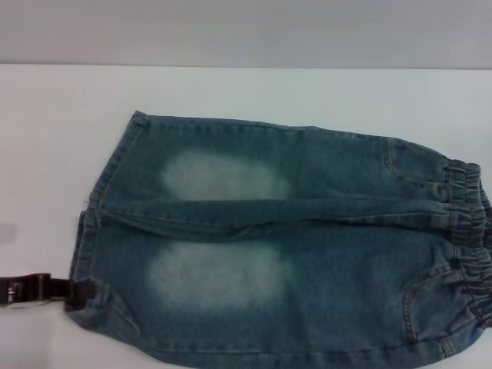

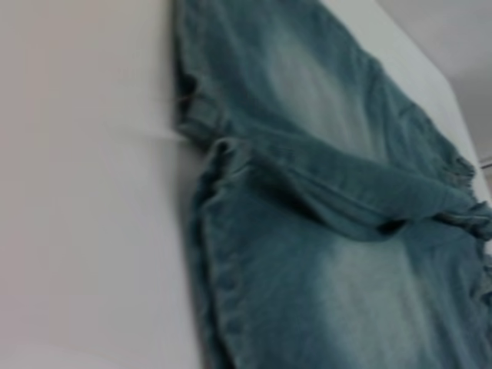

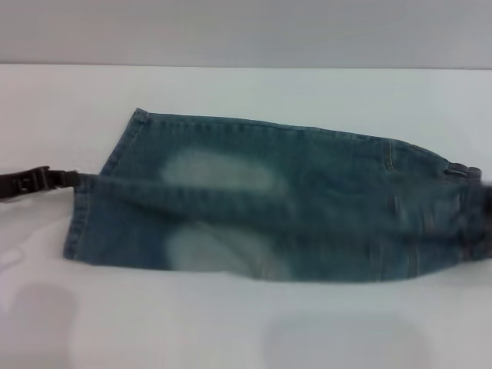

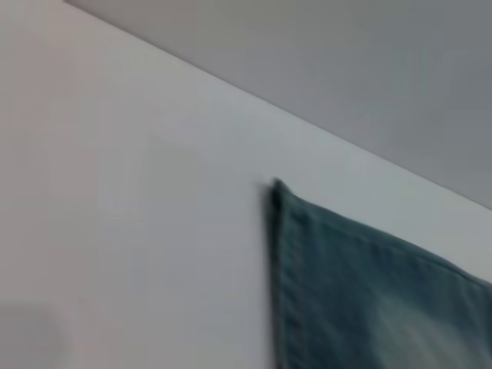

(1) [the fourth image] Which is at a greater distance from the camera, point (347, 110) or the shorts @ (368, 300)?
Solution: Point (347, 110)
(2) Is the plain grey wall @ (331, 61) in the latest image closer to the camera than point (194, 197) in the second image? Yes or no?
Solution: No
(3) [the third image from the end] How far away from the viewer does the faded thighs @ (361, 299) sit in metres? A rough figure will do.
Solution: 0.28 m
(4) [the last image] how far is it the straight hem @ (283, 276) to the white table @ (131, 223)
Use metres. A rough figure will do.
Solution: 0.10 m
